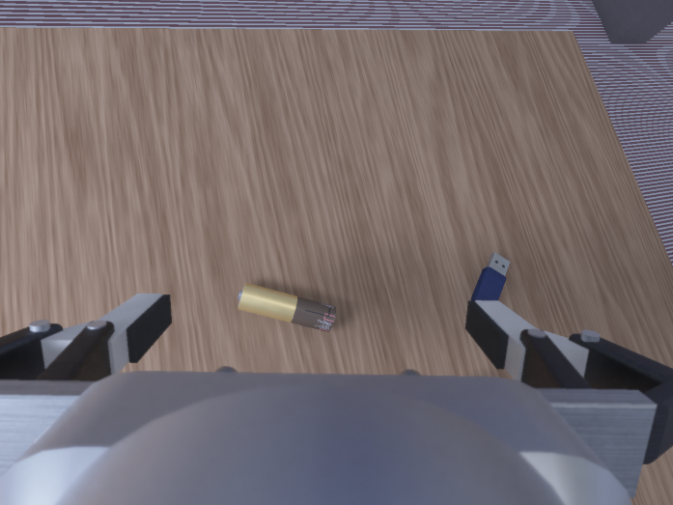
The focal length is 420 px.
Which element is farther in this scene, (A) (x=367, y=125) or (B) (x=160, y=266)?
(A) (x=367, y=125)

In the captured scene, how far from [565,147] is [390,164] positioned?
5.73 inches

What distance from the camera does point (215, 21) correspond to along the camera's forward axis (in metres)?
1.189

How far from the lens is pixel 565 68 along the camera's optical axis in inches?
13.50

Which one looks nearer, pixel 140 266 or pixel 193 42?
pixel 140 266

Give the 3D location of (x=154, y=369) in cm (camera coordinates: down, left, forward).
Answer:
(5.7, 8.9, 20.5)

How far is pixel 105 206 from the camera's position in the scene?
220 millimetres

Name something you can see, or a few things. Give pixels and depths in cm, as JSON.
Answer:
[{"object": "battery", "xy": [287, 307], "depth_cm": 21.6}, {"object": "plug", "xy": [491, 279], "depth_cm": 26.0}]

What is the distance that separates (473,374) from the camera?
0.813 ft

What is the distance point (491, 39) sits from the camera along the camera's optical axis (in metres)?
0.331

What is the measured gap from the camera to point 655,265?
308 mm

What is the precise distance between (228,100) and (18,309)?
157mm

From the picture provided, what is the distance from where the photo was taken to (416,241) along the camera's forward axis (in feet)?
0.862

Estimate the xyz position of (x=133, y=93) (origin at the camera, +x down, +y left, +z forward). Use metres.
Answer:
(-0.092, 0.117, 0.242)

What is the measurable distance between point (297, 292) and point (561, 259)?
183 mm

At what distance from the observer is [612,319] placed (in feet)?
0.934

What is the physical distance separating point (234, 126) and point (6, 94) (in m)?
0.119

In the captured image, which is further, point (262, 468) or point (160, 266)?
point (160, 266)
